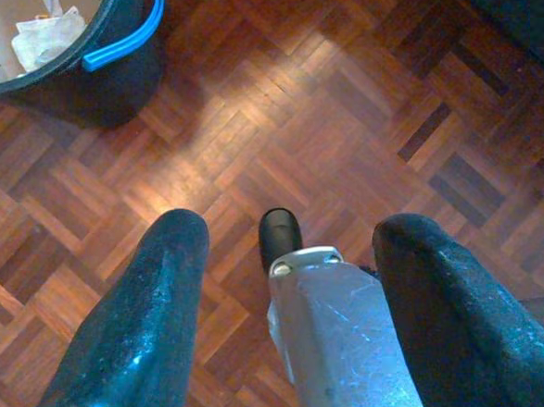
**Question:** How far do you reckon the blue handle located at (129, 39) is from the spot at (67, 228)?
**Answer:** about 39.5 centimeters

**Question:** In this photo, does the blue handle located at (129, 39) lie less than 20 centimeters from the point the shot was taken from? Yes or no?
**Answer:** no

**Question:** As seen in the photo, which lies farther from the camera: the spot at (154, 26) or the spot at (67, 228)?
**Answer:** the spot at (67, 228)

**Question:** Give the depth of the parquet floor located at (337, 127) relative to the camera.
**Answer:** about 65.1 centimeters

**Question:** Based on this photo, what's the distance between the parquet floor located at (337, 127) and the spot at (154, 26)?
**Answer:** about 35.4 centimeters

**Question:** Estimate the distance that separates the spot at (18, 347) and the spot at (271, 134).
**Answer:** about 56.3 centimeters

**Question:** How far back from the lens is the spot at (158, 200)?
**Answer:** about 63.7 centimeters

